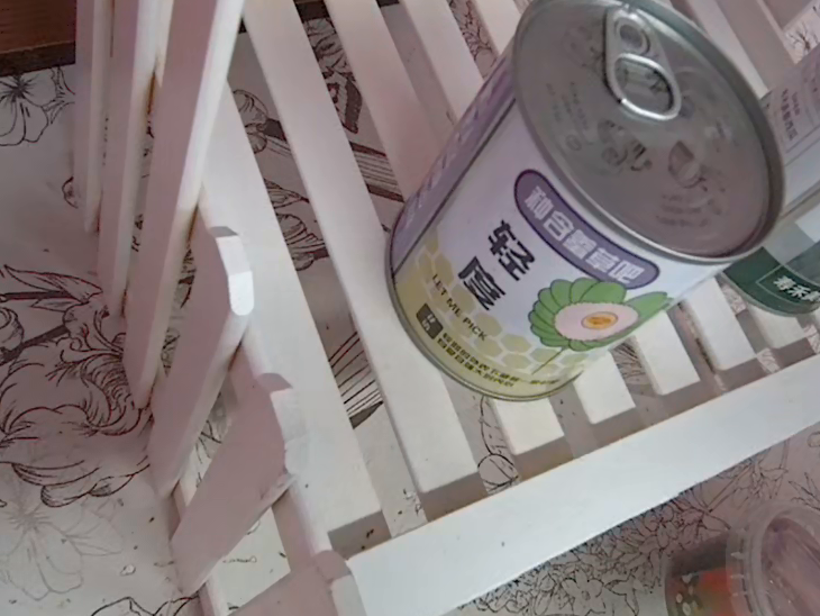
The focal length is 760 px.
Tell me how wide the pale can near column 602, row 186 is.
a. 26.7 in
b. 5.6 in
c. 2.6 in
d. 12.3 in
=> c
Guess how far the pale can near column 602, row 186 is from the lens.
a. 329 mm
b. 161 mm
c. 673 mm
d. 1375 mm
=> b
